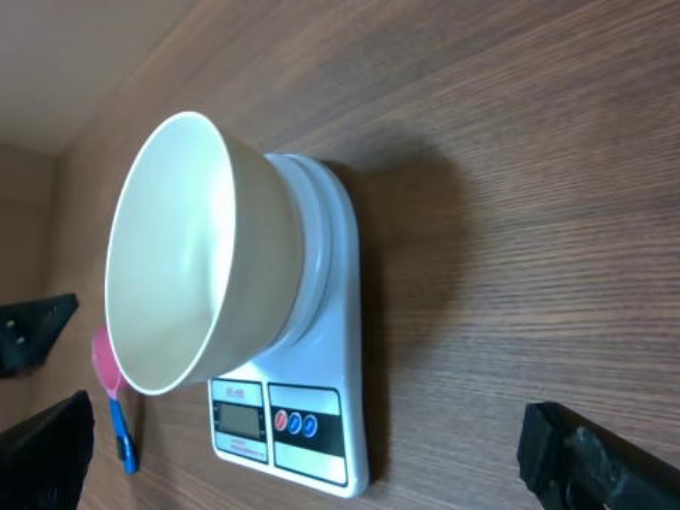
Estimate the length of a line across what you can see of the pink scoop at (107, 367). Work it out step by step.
Actual span ~ 7.7 cm
Edge pixels: (95, 332), (117, 395)
Span in pixels = sqrt((117 - 95)**2 + (395 - 332)**2) = 67 px
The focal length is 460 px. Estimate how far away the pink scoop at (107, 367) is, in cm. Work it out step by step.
Depth = focal length * actual span / span in pixels = 460 * 7.7 / 67 = 52.9 cm
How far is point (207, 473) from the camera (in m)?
0.39
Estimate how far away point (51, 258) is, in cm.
87.4
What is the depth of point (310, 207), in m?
0.28
